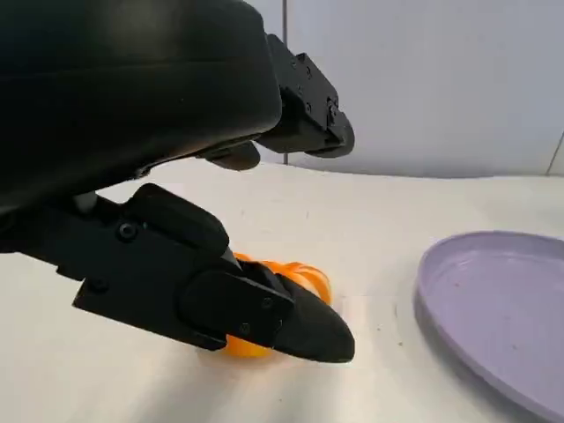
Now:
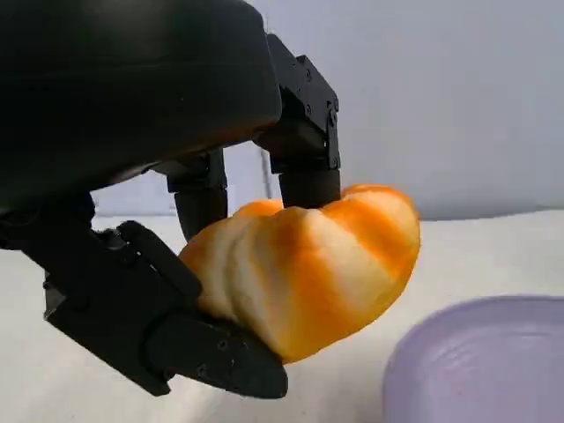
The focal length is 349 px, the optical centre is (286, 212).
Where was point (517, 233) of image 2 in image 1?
[495, 188]
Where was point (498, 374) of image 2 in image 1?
[488, 279]
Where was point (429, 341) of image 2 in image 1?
[442, 259]
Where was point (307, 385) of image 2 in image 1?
[357, 288]
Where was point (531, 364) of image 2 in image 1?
[509, 273]
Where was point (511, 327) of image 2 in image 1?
[496, 250]
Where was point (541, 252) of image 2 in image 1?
[512, 203]
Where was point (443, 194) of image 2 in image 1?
[437, 154]
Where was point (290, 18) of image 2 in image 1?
out of view
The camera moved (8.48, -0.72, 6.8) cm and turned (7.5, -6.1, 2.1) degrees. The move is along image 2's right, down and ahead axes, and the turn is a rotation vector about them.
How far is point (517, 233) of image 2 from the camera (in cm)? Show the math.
Same point in image 1: (495, 188)
Lens distortion: small
With the camera's turn undone = (495, 188) rotated by (-7.5, 6.1, -2.1) degrees = (548, 225)
Parallax in x = 548 - 517 = 31 px
Pixels from centre = 548 - 286 = 262 px
Depth = (focal length * move right - pixels from centre * move ahead) / parallax = (349 * 8.48 - 262 * 6.8) / 31 = (2959.52 - 1781.6) / 31 = 1177.92 / 31 = 38.0 cm
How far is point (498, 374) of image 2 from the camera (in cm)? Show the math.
Same point in image 1: (488, 279)
Lens distortion: small
With the camera's turn undone = (488, 279) rotated by (-7.5, 6.1, -2.1) degrees = (553, 326)
Parallax in x = 553 - 498 = 55 px
Pixels from centre = 553 - 286 = 267 px
Depth = (focal length * move right - pixels from centre * move ahead) / parallax = (349 * 8.48 - 267 * 6.8) / 55 = (2959.52 - 1815.6) / 55 = 1143.92 / 55 = 20.8 cm
